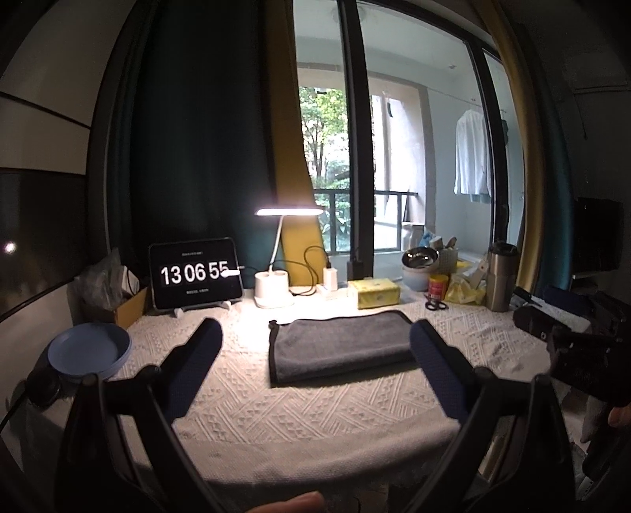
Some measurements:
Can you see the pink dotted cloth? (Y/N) N
